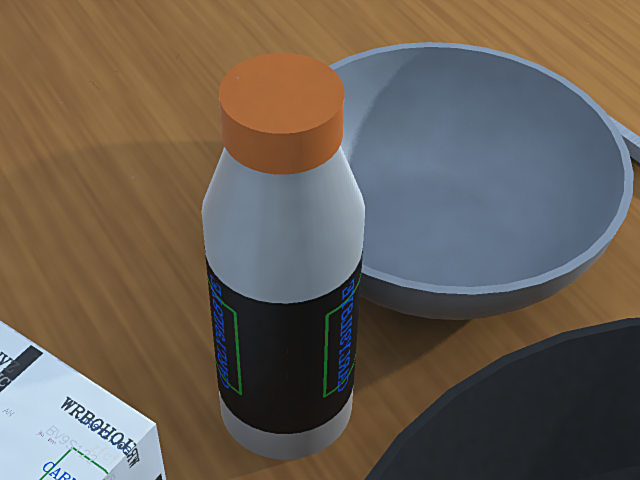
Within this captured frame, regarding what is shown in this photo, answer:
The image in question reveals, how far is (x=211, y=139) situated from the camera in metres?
0.435

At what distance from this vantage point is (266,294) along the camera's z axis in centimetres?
27.5

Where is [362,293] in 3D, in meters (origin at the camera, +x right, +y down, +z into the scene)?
(0.014, 0.017, 0.344)

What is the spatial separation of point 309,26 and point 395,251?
146mm

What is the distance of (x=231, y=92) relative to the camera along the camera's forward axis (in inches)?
9.90

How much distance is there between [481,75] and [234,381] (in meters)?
0.170

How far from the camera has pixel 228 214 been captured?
0.265 m

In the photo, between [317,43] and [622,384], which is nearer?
[622,384]

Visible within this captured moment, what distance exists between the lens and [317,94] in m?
0.251

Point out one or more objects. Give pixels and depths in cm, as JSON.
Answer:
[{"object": "bottle", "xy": [284, 257], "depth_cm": 26.5}]

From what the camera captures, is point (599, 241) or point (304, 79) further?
point (599, 241)

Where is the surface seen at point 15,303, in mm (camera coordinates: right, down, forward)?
(-108, 23, 375)

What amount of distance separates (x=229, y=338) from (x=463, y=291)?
0.076 m

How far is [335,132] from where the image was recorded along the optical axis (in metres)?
0.251

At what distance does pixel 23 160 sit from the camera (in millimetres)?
425

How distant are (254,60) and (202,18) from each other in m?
0.242

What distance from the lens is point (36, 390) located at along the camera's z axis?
0.263m

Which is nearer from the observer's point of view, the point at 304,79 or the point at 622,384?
the point at 304,79
